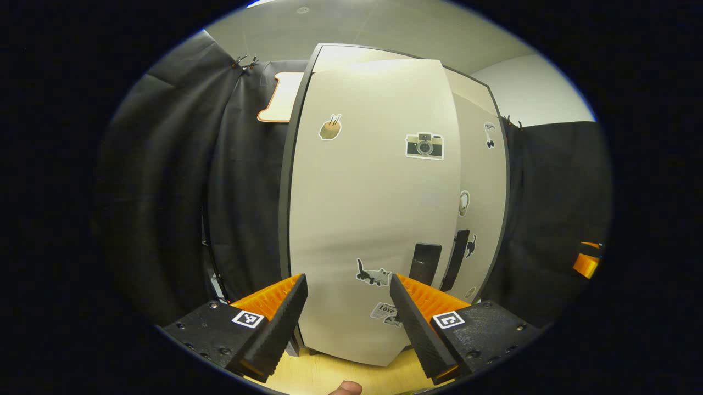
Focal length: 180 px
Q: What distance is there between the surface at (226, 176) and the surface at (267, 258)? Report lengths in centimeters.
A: 40.4 cm or so.
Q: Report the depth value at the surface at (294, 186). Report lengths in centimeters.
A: 26.4 cm, roughly.
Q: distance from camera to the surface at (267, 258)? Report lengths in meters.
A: The depth is 0.631 m.
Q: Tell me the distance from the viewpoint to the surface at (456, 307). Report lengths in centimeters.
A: Approximately 7.4 cm.
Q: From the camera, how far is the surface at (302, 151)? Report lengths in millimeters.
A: Around 260 mm.
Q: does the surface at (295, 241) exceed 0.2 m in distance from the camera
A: Yep
